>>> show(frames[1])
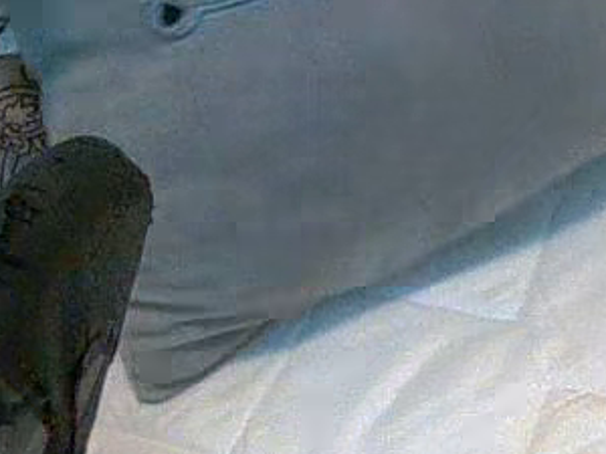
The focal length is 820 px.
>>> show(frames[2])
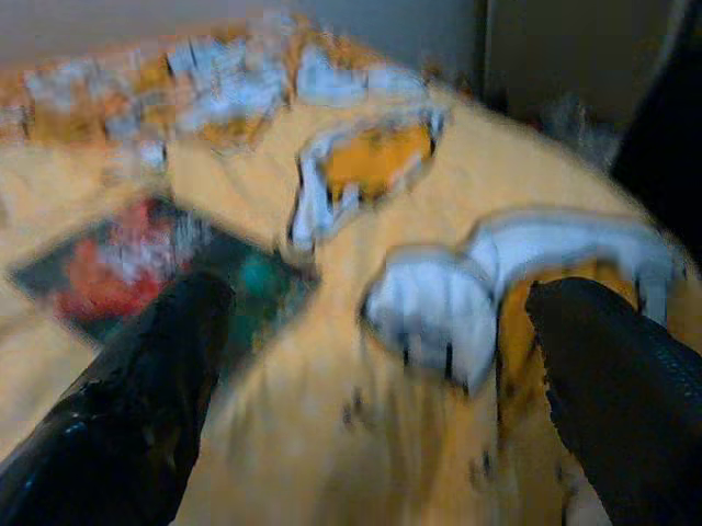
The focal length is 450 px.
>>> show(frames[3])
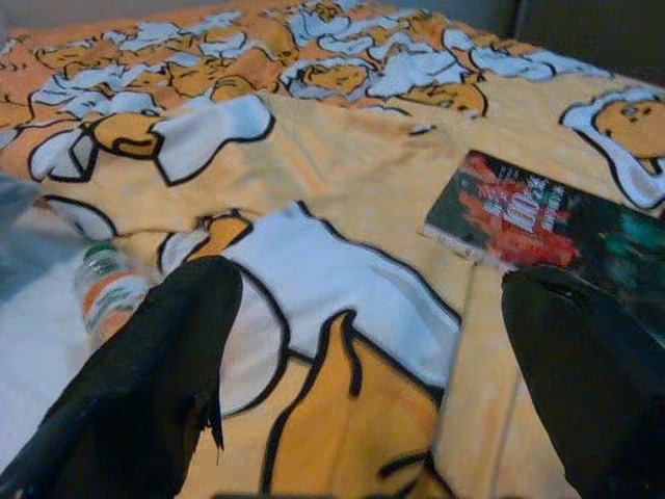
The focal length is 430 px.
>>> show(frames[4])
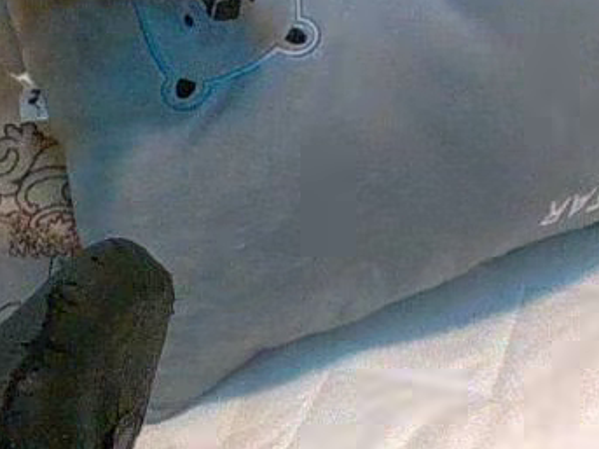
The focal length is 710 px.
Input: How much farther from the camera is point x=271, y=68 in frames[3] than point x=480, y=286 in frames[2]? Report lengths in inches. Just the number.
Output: 15.7
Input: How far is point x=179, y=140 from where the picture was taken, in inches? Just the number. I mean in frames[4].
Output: 12.2
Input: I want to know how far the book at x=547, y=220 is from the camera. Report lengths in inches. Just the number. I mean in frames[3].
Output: 13.2
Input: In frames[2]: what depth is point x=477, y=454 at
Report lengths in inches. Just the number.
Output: 12.2
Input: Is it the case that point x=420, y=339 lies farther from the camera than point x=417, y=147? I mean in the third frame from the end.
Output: No
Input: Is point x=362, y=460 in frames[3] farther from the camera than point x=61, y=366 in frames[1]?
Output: Yes
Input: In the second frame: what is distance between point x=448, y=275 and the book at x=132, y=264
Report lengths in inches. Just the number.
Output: 9.3
